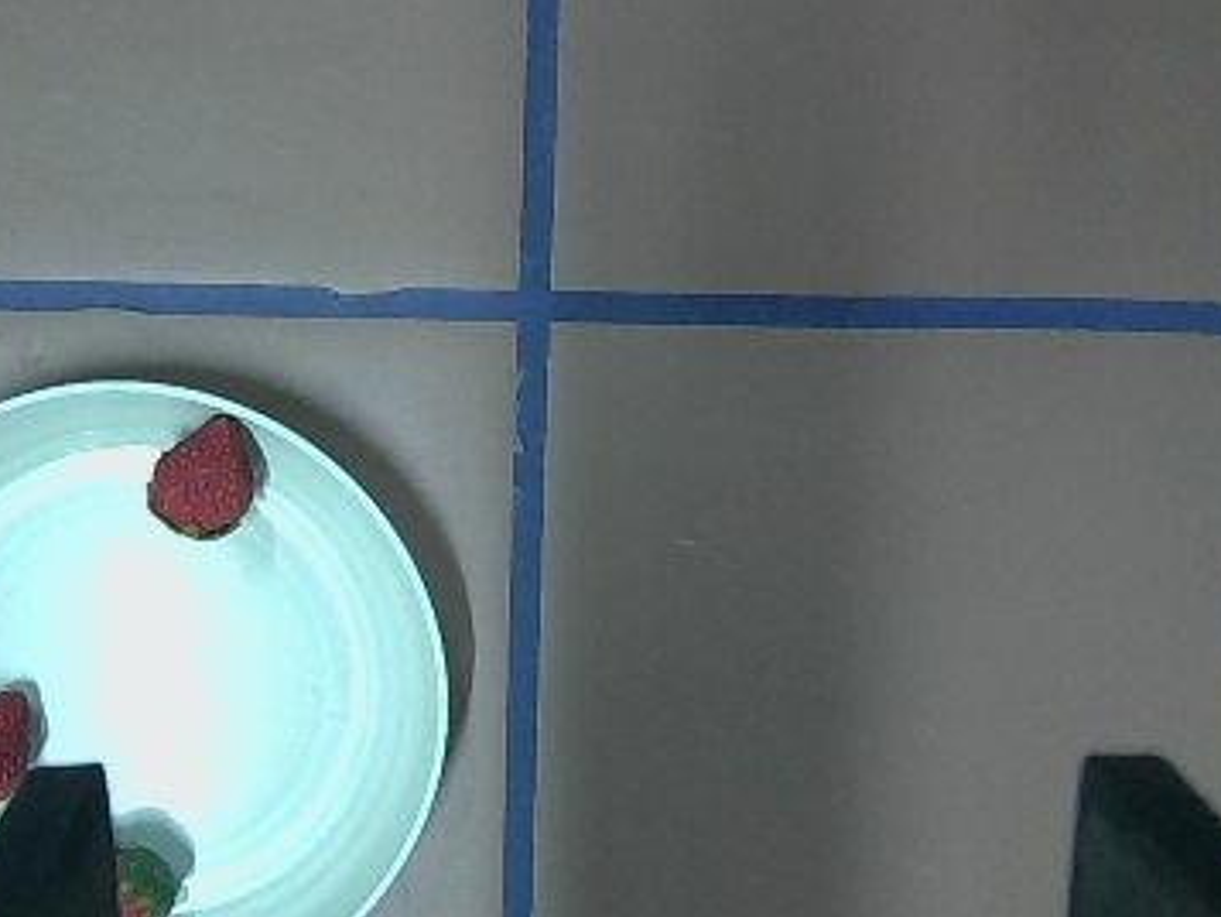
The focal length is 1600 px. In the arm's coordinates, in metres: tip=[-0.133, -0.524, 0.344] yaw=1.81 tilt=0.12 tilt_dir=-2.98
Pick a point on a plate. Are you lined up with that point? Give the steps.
Plate: at (254, 675)
Going straight down, the gripper lands at: (529, 446)
Error right in the picture ≈ -0.087 m
Error up in the picture ≈ -0.070 m
Picture right, in the arm's axes = (cos(yaw), sin(yaw)) = (cos(1.81), sin(1.81)) = (-0.237, 0.972)
Picture up, in the arm's axes = (-sin(yaw), cos(yaw)) = (-0.972, -0.237)
Move = error right * picture right + error up * picture up = -0.087 * (-0.237, 0.972) + (-0.070) * (-0.972, -0.237) = (0.089, -0.068) m
Goal = tip + move = (-0.133, -0.524) + (0.089, -0.068) = (-0.044, -0.592) m
Length of the move = sqrt(0.089^2 + (-0.068)^2) = 0.112 m
Lined up (within 0.02 m)? 0.112 >= 0.02, so no
